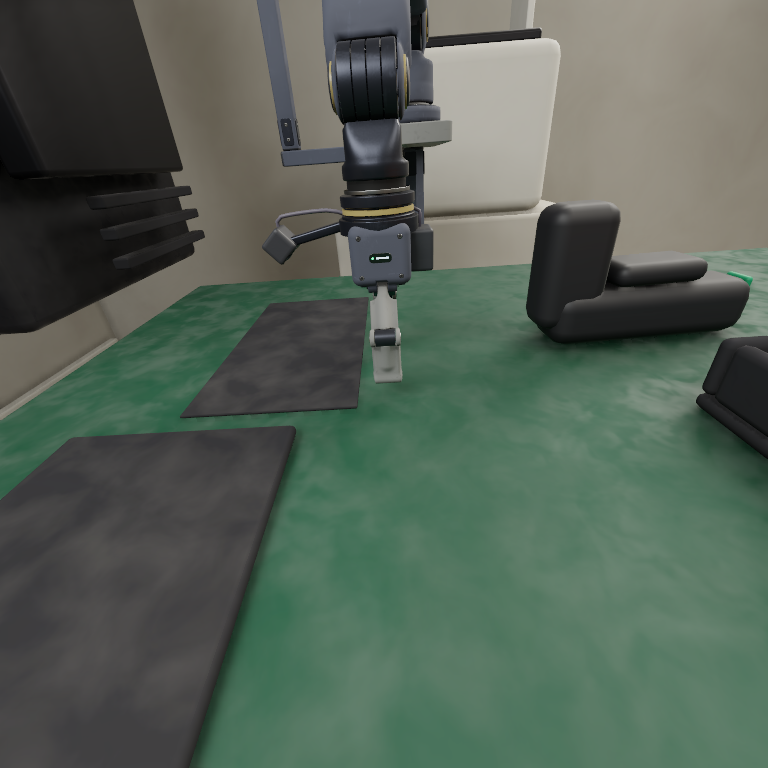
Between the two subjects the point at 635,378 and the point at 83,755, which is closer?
the point at 83,755

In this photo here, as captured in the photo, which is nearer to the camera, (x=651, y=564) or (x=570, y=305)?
(x=651, y=564)

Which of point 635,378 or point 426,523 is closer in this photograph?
point 426,523

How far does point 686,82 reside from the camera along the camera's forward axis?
1.754 m

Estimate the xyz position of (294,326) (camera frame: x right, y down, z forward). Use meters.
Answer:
(-0.129, -0.083, 0.531)

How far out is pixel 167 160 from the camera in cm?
83.9

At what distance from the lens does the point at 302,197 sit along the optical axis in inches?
78.74

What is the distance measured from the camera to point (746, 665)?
16.0cm

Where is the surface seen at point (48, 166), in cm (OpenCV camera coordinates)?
(-49.0, -31.7, 53.9)

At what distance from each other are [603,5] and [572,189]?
71.5 centimetres

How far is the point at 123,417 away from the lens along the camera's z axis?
0.361 metres

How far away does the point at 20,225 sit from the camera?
0.564 meters

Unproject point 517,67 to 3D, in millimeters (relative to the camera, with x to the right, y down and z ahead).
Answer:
(338, -802, 937)

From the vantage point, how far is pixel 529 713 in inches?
5.94

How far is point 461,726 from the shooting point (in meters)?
0.149

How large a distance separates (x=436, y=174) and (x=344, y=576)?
3.676 feet

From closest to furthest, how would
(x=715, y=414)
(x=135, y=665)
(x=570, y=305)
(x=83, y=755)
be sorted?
(x=83, y=755)
(x=135, y=665)
(x=715, y=414)
(x=570, y=305)

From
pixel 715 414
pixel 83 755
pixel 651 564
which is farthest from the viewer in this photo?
pixel 715 414

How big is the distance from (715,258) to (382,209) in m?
0.751

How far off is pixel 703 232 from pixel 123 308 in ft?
11.394

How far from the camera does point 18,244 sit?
0.559 m

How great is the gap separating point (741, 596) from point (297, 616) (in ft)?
0.730

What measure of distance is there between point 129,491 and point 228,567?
11.1 centimetres
